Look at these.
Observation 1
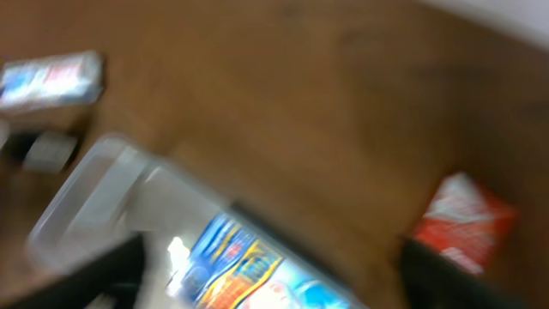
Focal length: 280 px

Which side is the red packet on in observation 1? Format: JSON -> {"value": "right"}
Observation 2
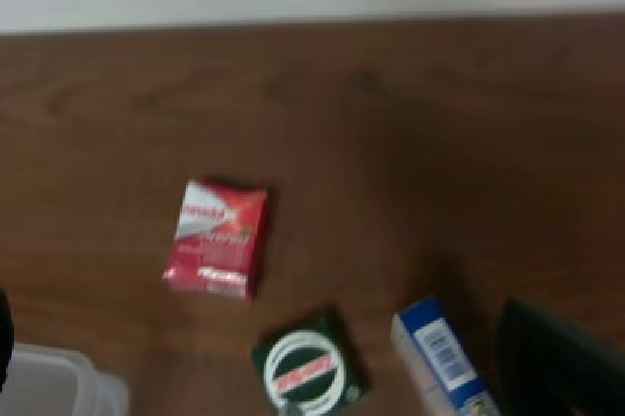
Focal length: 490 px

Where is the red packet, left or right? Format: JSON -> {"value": "left"}
